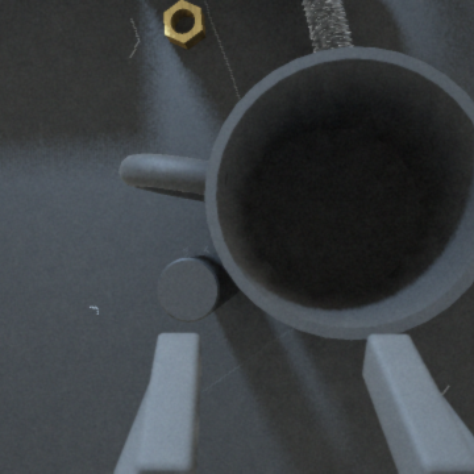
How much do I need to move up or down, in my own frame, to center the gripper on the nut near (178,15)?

Up 4.1 centimeters

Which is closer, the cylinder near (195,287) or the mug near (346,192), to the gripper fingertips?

The cylinder

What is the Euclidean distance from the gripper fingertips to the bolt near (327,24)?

About 15.4 centimeters

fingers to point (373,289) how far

About 13.2 centimeters

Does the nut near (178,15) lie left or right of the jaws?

Left

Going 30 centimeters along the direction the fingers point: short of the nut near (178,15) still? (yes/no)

No

